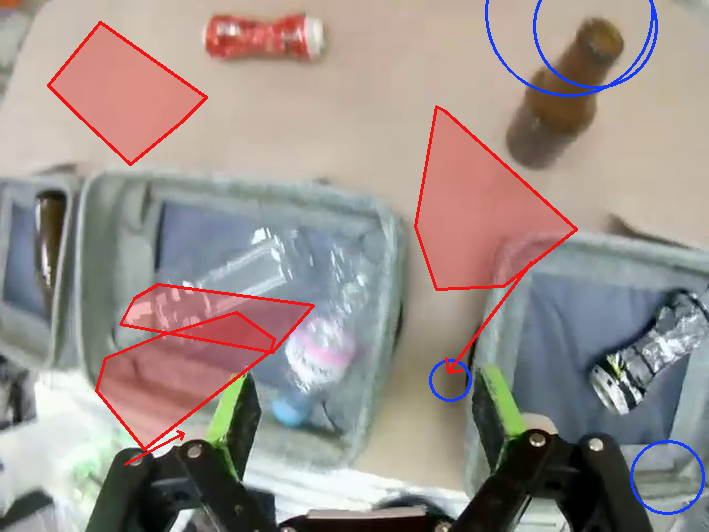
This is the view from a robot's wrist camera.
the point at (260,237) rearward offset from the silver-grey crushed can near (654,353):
0.108 m
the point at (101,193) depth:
0.327 m
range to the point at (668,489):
0.259 m
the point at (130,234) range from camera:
0.385 m
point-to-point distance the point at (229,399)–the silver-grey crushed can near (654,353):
0.340 m
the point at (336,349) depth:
0.314 m
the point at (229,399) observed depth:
0.117 m
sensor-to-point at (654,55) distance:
0.304 m
